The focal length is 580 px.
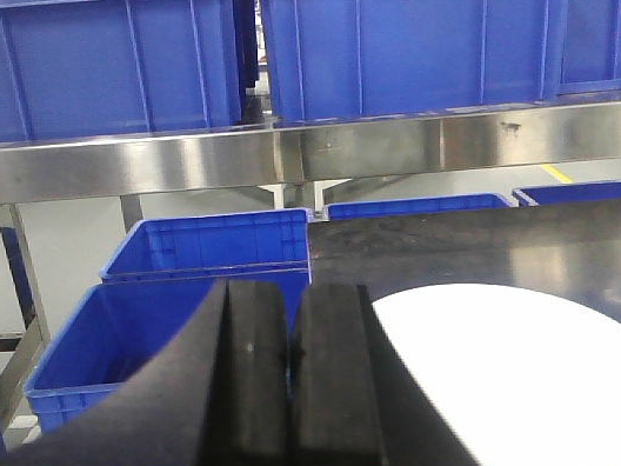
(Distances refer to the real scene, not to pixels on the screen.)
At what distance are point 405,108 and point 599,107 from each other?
7.67 inches

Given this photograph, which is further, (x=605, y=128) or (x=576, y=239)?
(x=605, y=128)

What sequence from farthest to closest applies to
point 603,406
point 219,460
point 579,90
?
1. point 579,90
2. point 603,406
3. point 219,460

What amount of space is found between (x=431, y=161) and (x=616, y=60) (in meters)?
0.326

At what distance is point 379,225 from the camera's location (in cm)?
61.7

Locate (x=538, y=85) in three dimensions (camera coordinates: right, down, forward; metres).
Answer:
(0.255, -0.167, 0.665)

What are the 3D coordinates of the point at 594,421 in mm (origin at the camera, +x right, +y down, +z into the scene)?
(149, 99, 325)

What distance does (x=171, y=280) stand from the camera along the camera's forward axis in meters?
1.150

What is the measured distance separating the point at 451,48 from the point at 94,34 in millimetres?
394

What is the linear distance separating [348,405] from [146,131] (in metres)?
0.627

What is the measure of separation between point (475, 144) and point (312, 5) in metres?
0.230

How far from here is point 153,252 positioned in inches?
58.88

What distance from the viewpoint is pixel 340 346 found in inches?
3.66

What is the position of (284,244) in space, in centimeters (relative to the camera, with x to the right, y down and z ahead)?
(-7.0, 2.9, 151.8)

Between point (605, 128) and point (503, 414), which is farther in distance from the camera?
point (605, 128)

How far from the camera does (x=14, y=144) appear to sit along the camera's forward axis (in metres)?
0.630

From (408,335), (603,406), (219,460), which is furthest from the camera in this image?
(408,335)

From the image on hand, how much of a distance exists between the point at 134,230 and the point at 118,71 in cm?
80.3

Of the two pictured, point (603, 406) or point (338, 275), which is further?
point (338, 275)

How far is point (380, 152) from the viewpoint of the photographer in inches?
24.50

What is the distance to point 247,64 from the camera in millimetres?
828

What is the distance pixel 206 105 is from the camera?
645mm

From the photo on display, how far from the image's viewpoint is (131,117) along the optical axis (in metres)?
0.649
